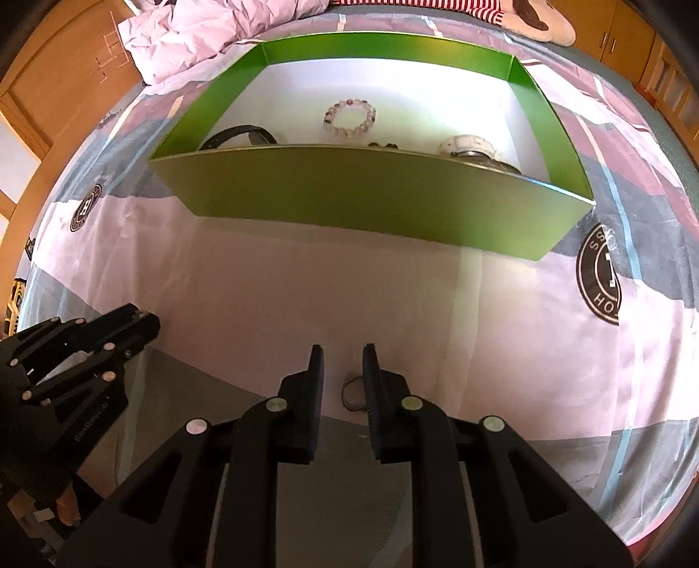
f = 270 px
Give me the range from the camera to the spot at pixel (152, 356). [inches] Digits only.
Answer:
6.2
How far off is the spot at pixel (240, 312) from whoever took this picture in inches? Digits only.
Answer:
6.5
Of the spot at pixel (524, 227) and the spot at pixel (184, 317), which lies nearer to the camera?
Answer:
spot at pixel (524, 227)
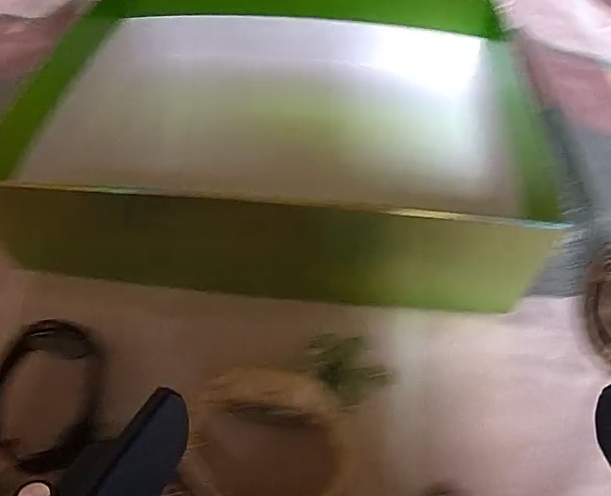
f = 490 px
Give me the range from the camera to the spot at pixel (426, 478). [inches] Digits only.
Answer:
7.2
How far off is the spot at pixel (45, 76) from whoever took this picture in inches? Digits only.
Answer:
9.7
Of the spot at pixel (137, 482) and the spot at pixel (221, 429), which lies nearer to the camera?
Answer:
spot at pixel (137, 482)
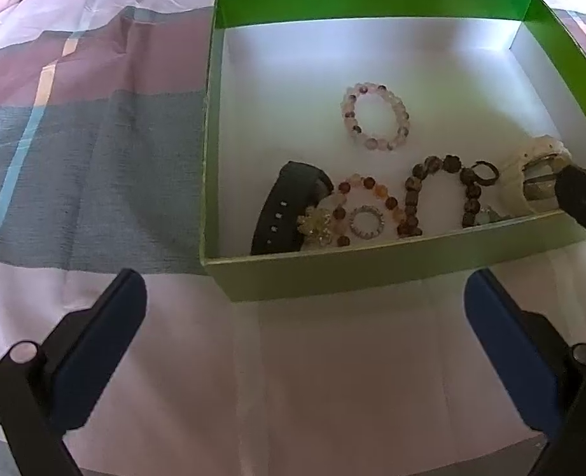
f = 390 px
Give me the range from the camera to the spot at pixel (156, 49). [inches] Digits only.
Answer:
12.5
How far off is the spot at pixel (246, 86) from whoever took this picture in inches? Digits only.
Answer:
11.5
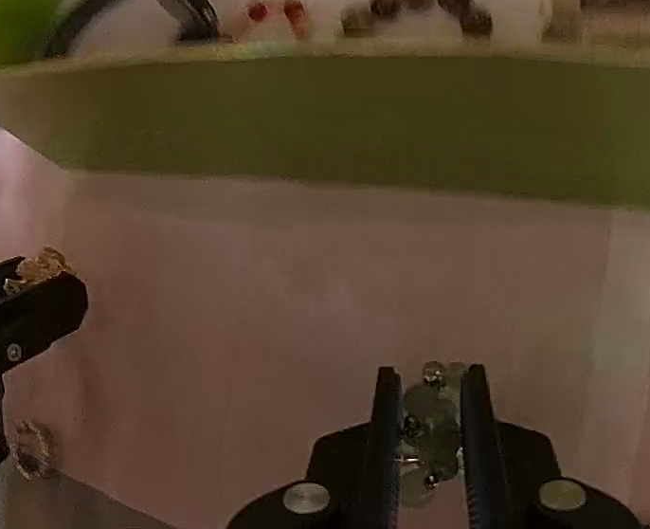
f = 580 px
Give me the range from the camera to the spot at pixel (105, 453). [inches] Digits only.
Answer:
7.3
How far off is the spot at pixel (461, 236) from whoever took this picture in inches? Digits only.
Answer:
6.5
